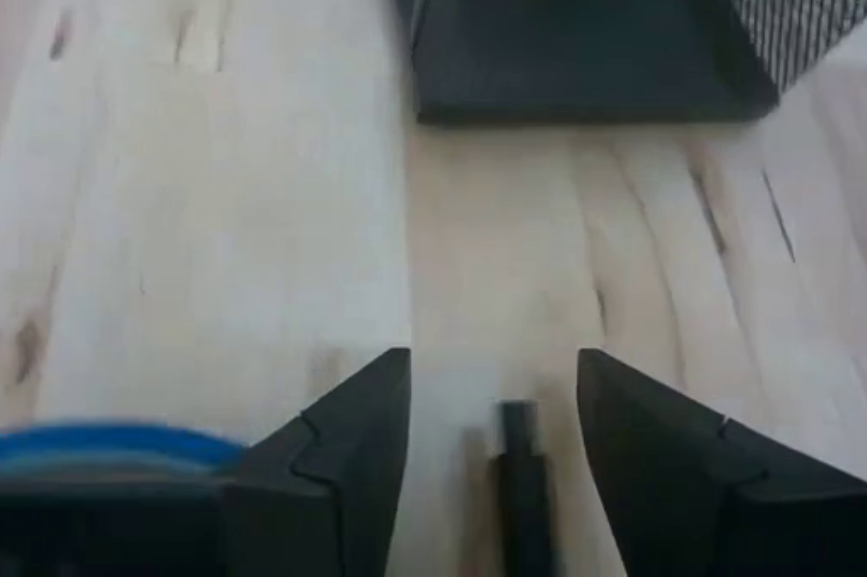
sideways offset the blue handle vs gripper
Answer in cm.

About 7.5 cm left.

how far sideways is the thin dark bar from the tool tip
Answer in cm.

0.4 cm right or so.

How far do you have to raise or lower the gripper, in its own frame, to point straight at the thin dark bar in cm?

Shift 1.8 cm down to line up.

